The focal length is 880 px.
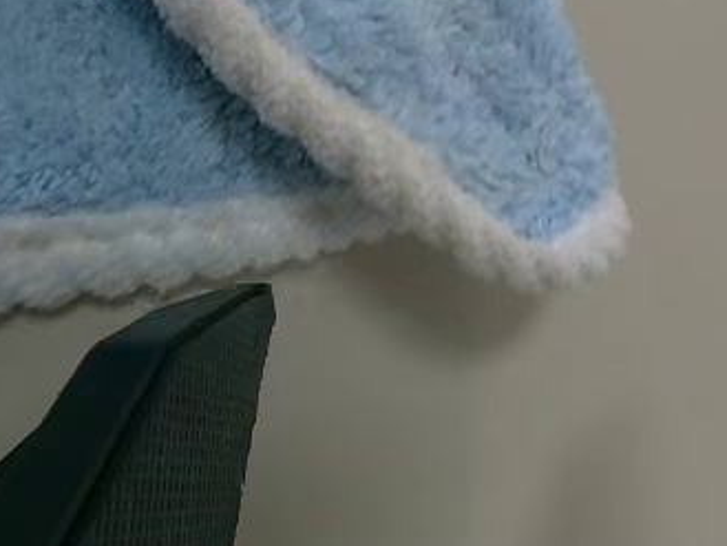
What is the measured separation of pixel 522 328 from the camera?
159 millimetres

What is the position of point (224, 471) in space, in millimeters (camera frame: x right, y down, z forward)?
(-13, 19, 89)

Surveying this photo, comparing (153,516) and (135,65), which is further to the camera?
(135,65)

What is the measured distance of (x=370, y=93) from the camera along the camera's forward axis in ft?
0.399

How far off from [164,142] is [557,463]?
10.2cm

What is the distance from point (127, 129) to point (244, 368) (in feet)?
0.106

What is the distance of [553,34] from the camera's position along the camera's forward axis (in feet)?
0.479

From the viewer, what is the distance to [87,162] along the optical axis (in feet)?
0.331

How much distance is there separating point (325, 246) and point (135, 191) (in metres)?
0.028

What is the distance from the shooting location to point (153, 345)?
0.259ft

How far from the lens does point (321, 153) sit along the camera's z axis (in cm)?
11.4

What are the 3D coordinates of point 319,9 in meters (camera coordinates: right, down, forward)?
(-0.006, -0.035, 0.116)

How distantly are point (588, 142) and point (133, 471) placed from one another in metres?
0.111

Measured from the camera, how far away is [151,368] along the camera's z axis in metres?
0.076

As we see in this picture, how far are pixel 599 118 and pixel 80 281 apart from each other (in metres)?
0.097

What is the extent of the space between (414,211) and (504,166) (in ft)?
0.086

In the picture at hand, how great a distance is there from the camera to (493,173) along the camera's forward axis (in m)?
0.139

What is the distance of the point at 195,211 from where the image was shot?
0.360 feet

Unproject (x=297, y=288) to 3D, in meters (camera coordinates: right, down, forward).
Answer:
(-0.009, 0.002, 0.122)
